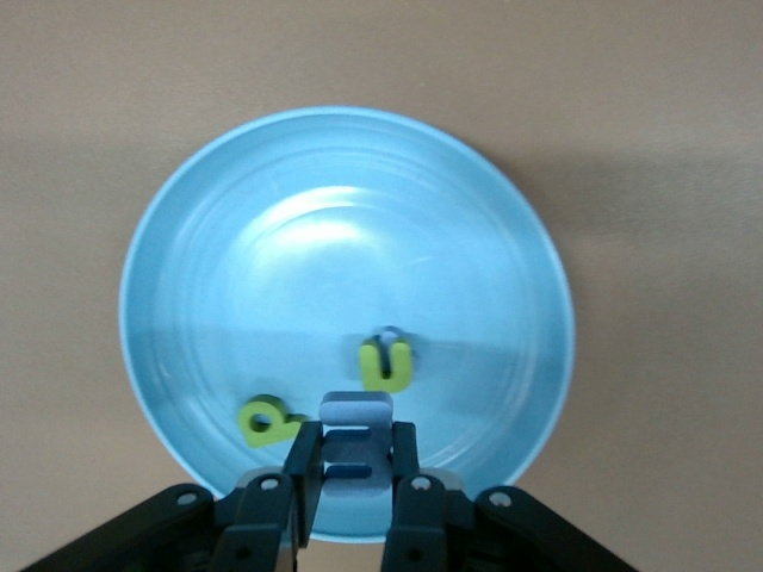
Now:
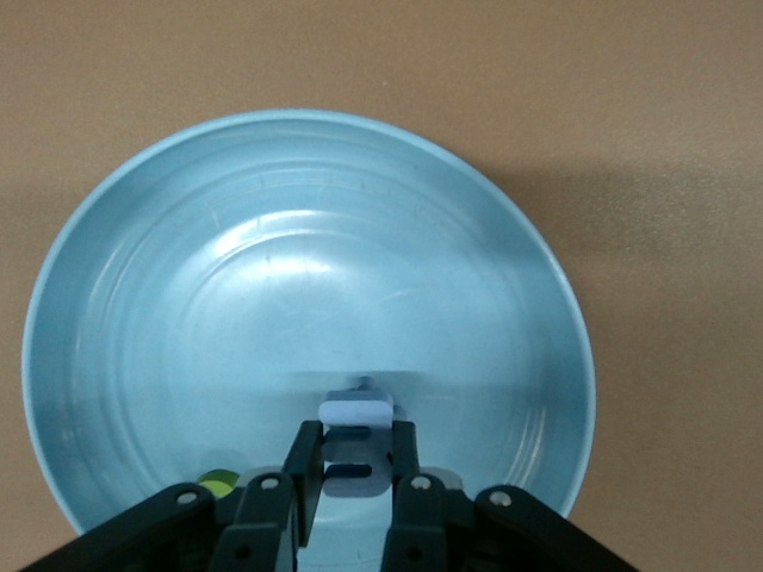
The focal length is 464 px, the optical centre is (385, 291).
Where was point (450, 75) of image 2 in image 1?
[476, 81]
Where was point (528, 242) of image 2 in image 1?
[529, 225]
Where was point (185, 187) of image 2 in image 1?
[254, 162]
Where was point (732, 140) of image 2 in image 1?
[708, 149]
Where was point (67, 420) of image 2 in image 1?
[150, 344]
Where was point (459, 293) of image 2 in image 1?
[470, 263]
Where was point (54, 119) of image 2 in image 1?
[147, 99]
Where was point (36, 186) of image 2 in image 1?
[129, 153]
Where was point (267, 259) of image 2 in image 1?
[316, 225]
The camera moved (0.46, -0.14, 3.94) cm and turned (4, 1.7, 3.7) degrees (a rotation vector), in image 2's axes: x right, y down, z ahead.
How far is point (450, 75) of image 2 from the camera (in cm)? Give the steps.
In image 1: (476, 81)
Lens distortion: small
Without the rotation = (476, 81) rotated by (-4, -1.7, -3.7) degrees = (447, 115)
Parallax in y = 115 - 75 = 40 px
Pixels from centre = 115 - 291 = -176 px
Depth = (focal length × move down - pixels from centre × move ahead) / parallax = (464 × (-0.14) - (-176) × 3.94) / 40 = (-64.96 - (-693.44)) / 40 = 628.48 / 40 = 15.7 cm
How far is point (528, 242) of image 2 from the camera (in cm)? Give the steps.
In image 1: (529, 225)
Lens distortion: small
Without the rotation = (529, 225) rotated by (-4, -1.7, -3.7) degrees = (510, 250)
Parallax in x = 510 - 528 = -18 px
Pixels from centre = 510 - 385 = 125 px
Depth = (focal length × move right - pixels from centre × move ahead) / parallax = (464 × 0.46 - 125 × 3.94) / (-18) = (213.44 - 492.5) / (-18) = -279.06 / (-18) = 15.5 cm
